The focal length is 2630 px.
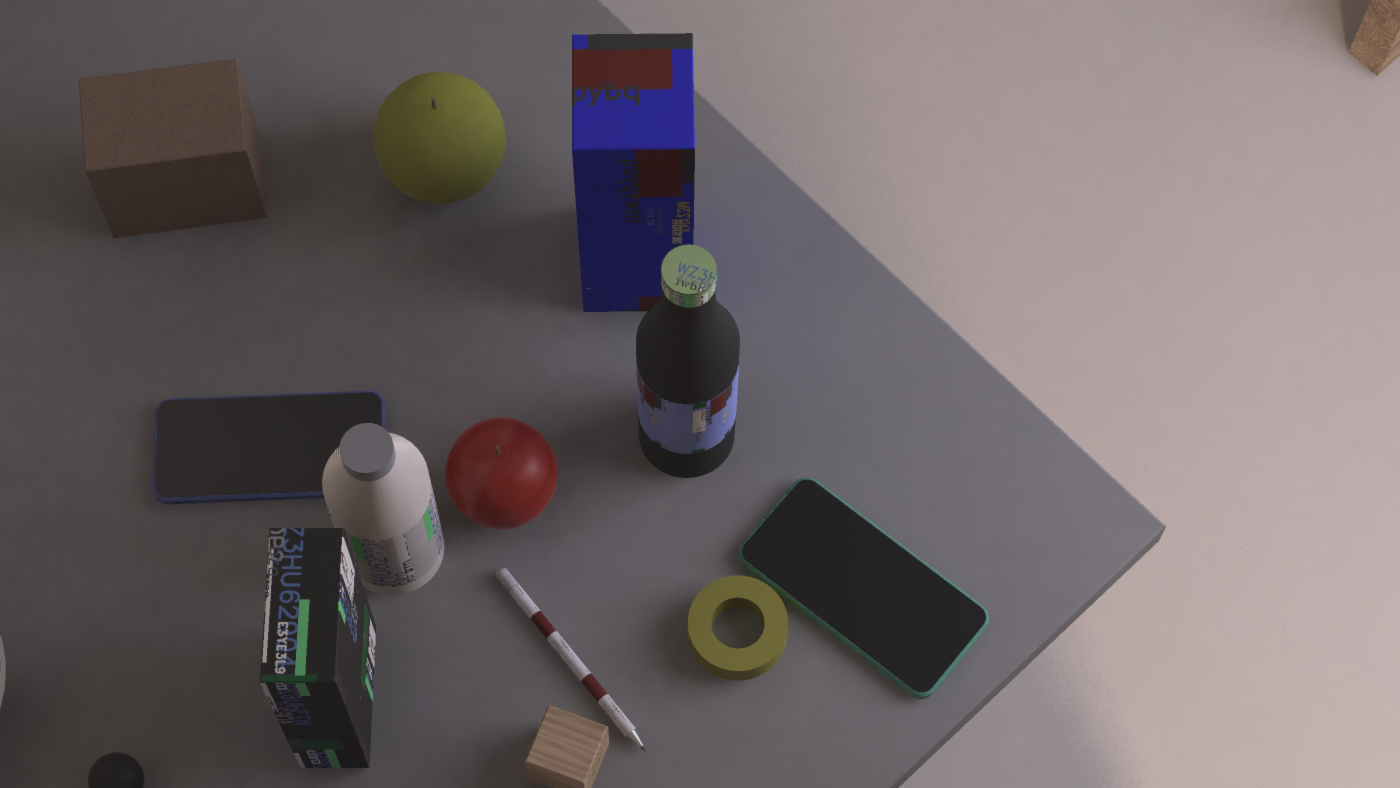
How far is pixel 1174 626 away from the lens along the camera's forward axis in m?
2.417

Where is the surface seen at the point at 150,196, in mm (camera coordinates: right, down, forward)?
(-344, -124, 1646)

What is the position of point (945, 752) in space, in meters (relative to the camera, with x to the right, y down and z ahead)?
(0.221, 0.322, 2.367)

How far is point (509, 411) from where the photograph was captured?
1644 millimetres

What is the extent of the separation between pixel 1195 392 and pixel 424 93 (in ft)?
3.590

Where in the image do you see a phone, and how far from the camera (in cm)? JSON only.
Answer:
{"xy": [253, 444], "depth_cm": 162.4}

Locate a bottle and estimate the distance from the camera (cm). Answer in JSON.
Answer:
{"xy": [384, 509], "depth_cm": 148.4}

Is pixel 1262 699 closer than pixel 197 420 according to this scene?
No

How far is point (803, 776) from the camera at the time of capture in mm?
1552

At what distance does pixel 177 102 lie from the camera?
1625mm

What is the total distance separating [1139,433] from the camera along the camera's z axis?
2.493 m

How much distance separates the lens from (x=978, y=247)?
2.570 meters

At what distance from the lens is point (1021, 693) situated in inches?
94.09

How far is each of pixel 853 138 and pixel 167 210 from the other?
3.540ft

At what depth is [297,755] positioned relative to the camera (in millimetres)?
1526

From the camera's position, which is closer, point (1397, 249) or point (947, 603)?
point (947, 603)

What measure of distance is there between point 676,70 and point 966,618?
374 millimetres

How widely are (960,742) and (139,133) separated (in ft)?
3.487
